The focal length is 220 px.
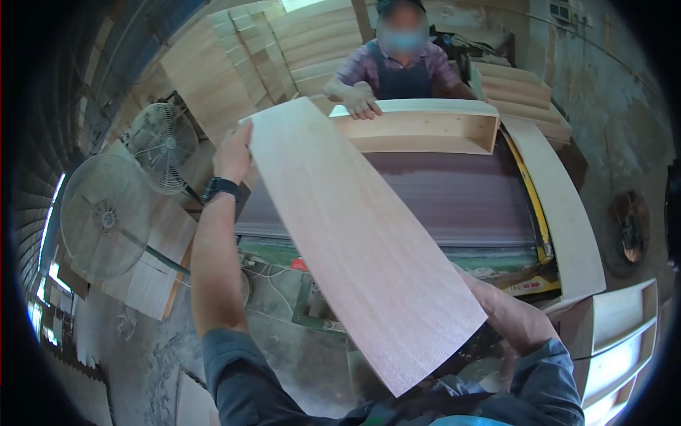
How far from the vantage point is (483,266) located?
1.502ft

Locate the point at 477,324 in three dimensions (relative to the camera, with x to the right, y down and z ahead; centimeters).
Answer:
(17.4, 14.9, 23.3)

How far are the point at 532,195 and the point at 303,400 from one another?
1.419 meters

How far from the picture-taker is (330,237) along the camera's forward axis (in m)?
0.284

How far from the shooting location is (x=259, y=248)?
0.664 m

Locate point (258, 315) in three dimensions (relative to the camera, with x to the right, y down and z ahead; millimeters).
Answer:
(-607, 669, 1250)

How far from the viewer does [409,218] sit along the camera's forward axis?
12.04 inches

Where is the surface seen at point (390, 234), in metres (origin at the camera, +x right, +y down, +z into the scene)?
(0.055, 0.026, 0.292)

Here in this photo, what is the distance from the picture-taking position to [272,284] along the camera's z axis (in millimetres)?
1366

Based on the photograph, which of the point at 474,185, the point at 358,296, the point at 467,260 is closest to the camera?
the point at 358,296

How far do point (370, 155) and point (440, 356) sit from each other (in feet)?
2.097

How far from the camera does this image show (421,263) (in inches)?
10.86

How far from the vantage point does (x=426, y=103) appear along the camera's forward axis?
0.592 m

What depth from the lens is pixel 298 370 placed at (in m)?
1.000

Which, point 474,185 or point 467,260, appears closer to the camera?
point 467,260

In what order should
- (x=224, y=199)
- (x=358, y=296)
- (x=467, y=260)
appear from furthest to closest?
(x=467, y=260) → (x=224, y=199) → (x=358, y=296)

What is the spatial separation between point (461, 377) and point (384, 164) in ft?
2.377

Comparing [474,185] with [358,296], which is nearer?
[358,296]

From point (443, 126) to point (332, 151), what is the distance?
52.4 centimetres

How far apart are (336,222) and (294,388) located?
120.8 cm

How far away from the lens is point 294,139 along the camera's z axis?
1.197ft

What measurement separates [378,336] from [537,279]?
19.68 inches
